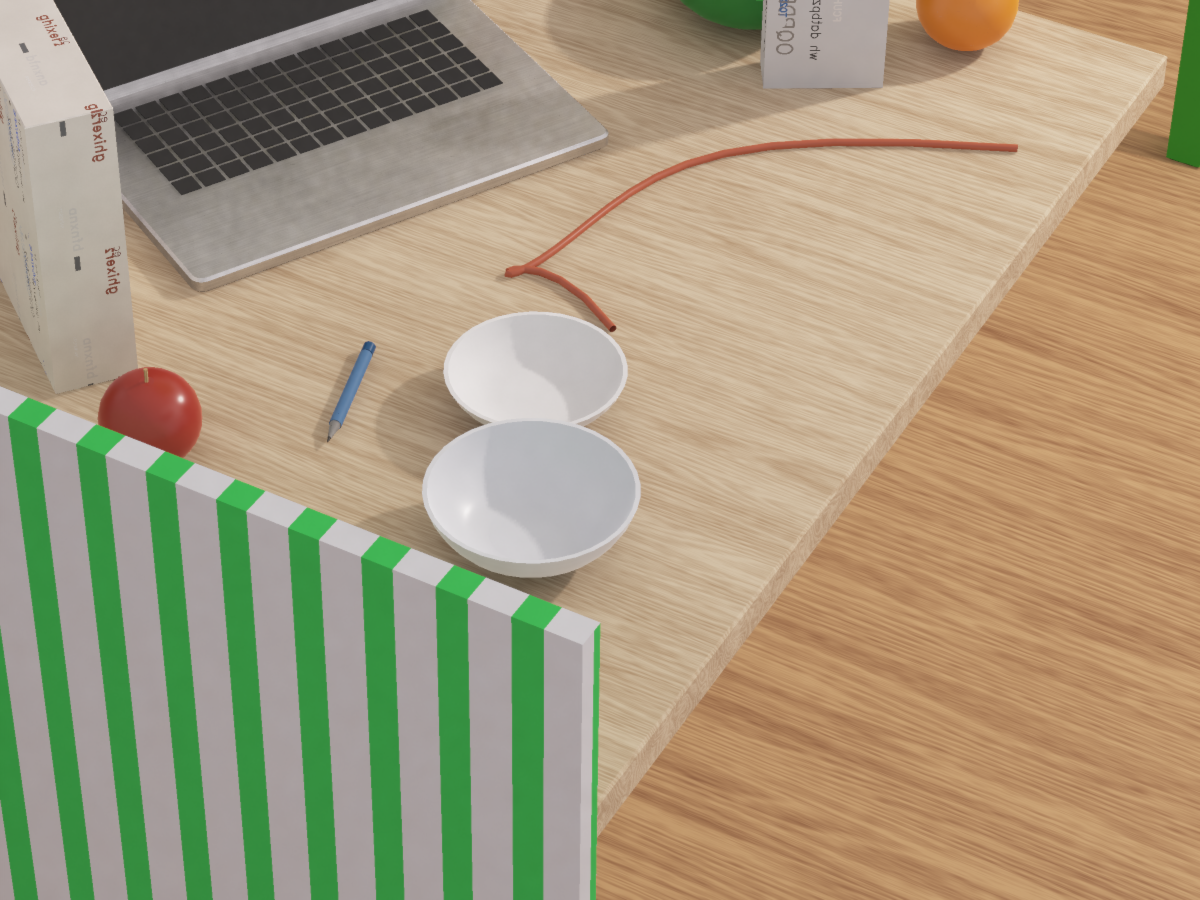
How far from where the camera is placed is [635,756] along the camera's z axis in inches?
81.97

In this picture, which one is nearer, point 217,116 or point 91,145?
point 91,145

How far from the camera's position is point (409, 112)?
254.5 cm

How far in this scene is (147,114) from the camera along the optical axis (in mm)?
2539

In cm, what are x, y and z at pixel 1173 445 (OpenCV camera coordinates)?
(58.0, -0.5, 355.6)

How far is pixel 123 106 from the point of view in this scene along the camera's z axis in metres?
2.548

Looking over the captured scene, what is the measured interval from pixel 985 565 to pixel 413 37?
3.413ft

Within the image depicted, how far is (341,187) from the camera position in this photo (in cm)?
247.8

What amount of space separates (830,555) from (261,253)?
1.131 metres

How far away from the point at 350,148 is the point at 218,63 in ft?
0.476

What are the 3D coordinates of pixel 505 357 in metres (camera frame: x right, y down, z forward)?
(-0.063, -0.062, 2.344)

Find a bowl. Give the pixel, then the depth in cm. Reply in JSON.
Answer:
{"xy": [531, 496], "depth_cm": 224.6}

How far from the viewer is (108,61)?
8.339 ft

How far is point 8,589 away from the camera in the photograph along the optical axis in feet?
7.053

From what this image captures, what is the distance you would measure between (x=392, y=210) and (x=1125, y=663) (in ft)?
3.722

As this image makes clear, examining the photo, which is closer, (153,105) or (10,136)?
(10,136)

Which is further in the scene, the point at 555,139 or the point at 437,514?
the point at 555,139

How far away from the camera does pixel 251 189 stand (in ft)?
8.119
